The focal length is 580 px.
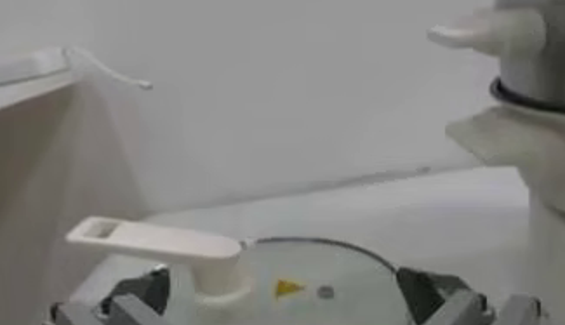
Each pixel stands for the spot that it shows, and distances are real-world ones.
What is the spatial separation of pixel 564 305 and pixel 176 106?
539 millimetres

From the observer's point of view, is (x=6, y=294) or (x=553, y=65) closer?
(x=553, y=65)

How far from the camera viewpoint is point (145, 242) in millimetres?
459

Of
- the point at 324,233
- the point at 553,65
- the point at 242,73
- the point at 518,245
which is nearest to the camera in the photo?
the point at 553,65

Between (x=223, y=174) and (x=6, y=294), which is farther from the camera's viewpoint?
(x=6, y=294)

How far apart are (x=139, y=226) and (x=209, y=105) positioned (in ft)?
0.953

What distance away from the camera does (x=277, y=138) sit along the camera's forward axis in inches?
29.21

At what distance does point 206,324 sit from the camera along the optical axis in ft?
1.459

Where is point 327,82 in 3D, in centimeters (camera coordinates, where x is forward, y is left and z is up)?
(71.4, -5.5, 9.9)

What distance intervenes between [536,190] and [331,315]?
17.4 cm

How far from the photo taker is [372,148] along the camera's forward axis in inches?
28.64

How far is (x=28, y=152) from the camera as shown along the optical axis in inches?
31.67

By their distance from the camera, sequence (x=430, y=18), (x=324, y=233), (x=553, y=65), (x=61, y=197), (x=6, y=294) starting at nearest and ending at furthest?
(x=553, y=65) → (x=324, y=233) → (x=430, y=18) → (x=61, y=197) → (x=6, y=294)

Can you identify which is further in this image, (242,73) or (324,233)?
(242,73)

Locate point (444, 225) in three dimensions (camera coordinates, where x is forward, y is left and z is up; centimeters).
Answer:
(56.7, -15.6, -6.0)

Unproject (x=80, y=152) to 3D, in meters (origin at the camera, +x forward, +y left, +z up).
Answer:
(0.791, 0.284, 0.015)

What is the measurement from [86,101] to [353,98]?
361 millimetres

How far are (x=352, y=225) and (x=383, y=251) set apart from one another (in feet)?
0.256

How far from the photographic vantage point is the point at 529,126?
29.9 cm

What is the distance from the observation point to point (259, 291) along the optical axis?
0.463m

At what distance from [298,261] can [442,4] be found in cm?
34.9

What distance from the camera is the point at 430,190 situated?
667 millimetres

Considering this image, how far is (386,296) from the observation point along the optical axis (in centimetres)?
44.8
